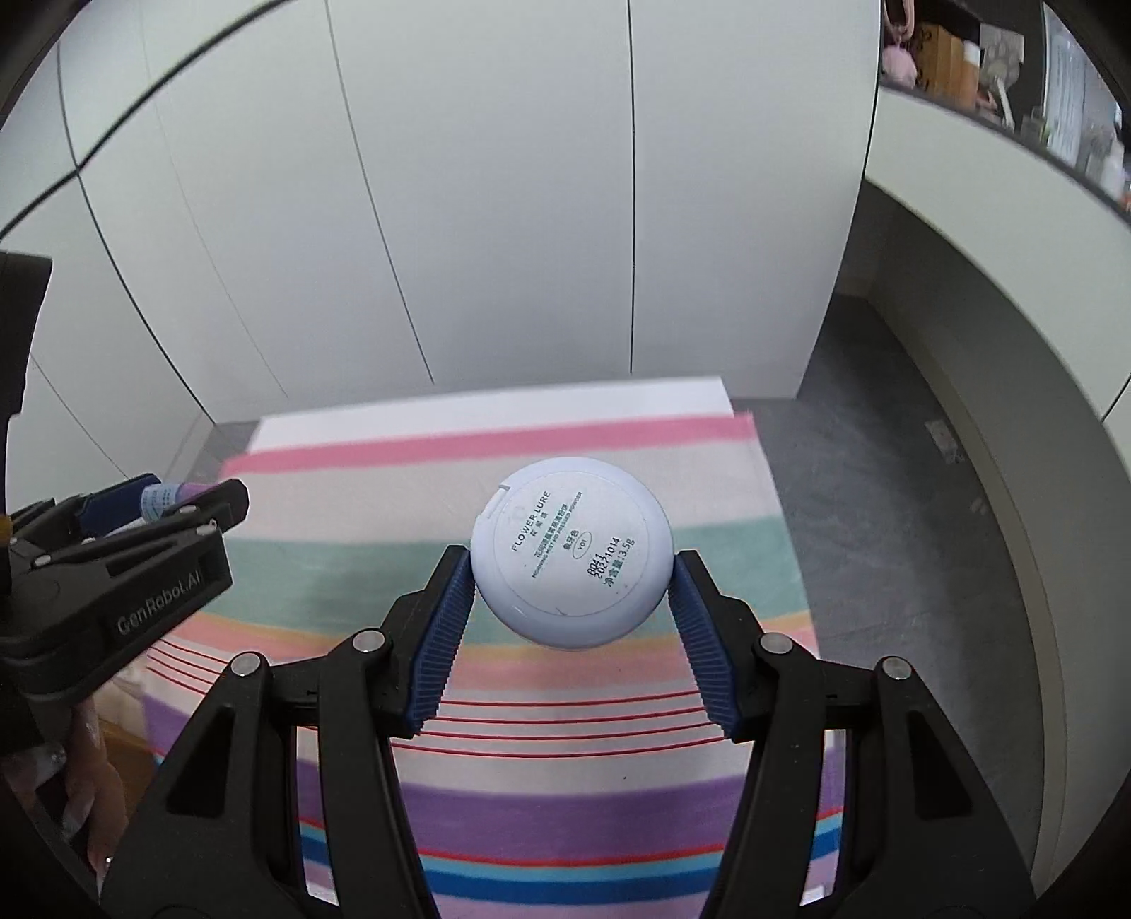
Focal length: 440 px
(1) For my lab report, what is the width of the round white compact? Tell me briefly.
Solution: Around 5.1cm, I'd say.
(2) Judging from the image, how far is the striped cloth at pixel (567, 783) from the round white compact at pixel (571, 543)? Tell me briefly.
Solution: About 21.4cm apart.
